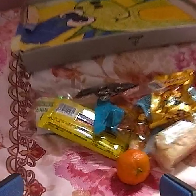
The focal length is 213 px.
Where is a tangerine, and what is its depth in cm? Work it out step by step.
Position in the image: (132, 166)
Edge pixels: (116, 166), (151, 166)
Apparent size = 151 - 116 = 35 px
Actual size ~ 3.7 cm
Depth = focal length * actual size / apparent size = 213 * 3.7 / 35 = 22.5 cm
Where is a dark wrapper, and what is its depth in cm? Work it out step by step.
Position in the image: (107, 91)
Edge pixels: (72, 98), (137, 85)
Apparent size = sqrt((137 - 72)**2 + (98 - 85)**2) = 66 px
Actual size ~ 9.3 cm
Depth = focal length * actual size / apparent size = 213 * 9.3 / 66 = 30.0 cm
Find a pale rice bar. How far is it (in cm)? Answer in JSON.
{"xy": [190, 137], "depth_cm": 22.1}
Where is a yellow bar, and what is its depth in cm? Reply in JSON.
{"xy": [79, 130], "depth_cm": 24.8}
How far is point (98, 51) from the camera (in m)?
0.305
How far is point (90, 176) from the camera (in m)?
0.231
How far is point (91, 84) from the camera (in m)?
0.310
